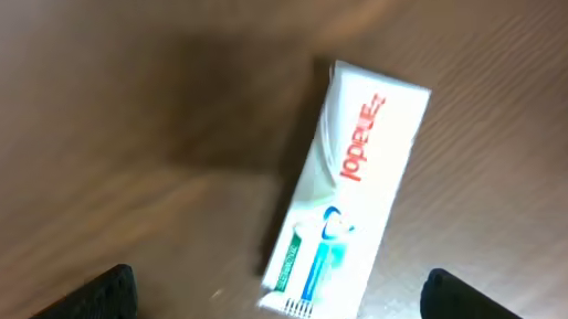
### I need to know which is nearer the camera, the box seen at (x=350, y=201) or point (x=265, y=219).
The box seen at (x=350, y=201).

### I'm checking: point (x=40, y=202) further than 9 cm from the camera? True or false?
True.

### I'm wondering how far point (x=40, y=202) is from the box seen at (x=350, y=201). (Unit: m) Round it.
Approximately 0.18 m.

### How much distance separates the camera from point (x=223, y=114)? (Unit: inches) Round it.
Approximately 8 in.

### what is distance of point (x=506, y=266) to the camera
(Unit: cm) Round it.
Approximately 19 cm.

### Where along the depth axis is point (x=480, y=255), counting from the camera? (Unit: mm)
Approximately 189 mm.

